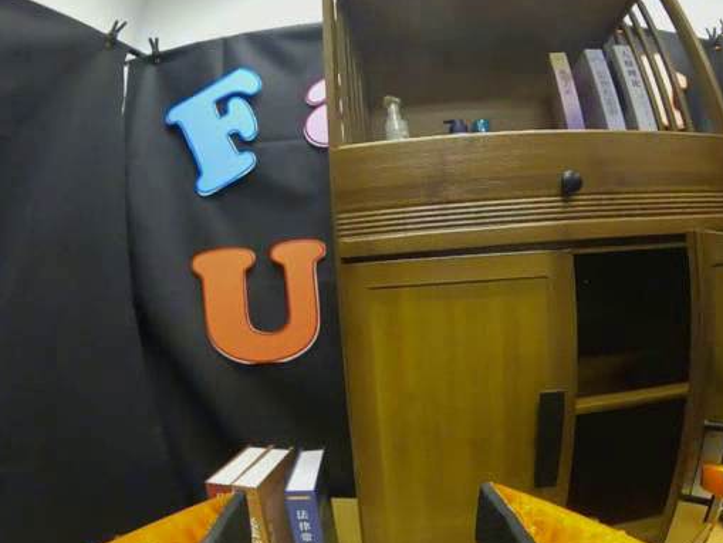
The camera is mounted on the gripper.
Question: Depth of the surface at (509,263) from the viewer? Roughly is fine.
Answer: 47 cm.

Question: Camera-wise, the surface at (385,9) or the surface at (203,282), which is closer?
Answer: The surface at (385,9).

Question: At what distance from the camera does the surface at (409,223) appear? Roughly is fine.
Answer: 49 cm.

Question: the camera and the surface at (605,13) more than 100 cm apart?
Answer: Nope.

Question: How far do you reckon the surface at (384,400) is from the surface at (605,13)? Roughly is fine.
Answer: 85 cm.

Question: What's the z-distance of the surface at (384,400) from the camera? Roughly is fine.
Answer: 49 cm.

